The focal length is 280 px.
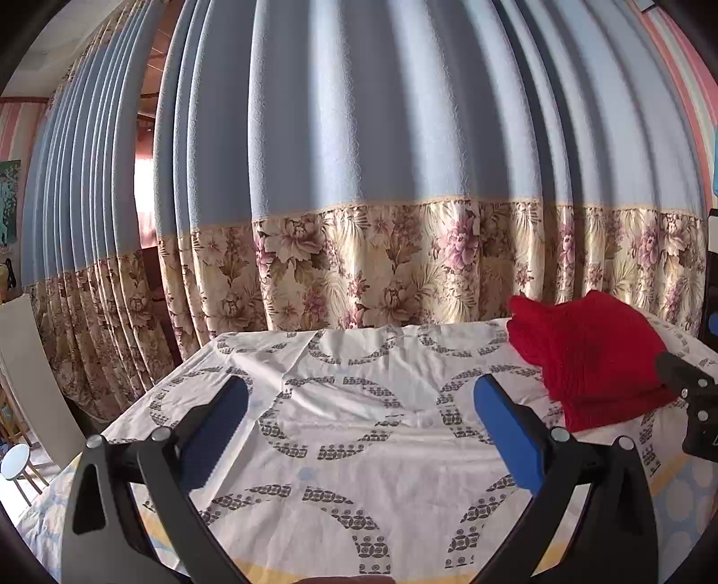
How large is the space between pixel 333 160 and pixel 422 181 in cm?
21.6

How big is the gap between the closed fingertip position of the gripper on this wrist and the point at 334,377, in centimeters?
25.9

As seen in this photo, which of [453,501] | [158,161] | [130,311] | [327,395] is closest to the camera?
[453,501]

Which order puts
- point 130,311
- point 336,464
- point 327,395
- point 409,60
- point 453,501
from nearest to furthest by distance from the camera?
point 453,501 < point 336,464 < point 327,395 < point 409,60 < point 130,311

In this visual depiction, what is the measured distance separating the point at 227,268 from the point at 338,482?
67.0 centimetres

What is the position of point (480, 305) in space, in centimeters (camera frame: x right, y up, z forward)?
(33.6, -2.8, 71.9)

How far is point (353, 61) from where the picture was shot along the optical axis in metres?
0.497

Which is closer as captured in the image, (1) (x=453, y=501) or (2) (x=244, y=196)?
(1) (x=453, y=501)

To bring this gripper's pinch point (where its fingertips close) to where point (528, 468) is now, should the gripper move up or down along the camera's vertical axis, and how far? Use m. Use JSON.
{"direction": "down", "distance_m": 0.017}

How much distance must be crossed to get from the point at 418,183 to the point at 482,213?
0.633ft

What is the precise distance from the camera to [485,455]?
0.201 meters

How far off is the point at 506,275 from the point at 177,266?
952 mm

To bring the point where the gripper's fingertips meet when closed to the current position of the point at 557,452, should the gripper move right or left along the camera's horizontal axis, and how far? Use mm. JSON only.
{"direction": "right", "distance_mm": 57}

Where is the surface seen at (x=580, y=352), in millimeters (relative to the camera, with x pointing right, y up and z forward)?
(231, -60, 217)

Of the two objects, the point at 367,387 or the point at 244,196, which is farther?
the point at 244,196

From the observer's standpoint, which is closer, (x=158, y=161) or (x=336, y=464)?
(x=336, y=464)

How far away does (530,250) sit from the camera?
556 millimetres

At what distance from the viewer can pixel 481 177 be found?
597 mm

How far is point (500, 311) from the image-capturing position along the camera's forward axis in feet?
2.385

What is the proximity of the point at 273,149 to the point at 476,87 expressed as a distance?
555 mm

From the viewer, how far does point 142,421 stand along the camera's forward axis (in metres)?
0.256

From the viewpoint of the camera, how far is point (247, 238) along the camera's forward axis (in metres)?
0.753

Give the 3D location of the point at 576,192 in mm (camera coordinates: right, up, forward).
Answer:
(565, 269, 518)

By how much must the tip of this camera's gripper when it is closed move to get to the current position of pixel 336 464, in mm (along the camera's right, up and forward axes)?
(-21, -120, 87)

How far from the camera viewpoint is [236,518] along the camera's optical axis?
0.151 m

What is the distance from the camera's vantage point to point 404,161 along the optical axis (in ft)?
2.002

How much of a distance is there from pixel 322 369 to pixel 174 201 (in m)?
0.680
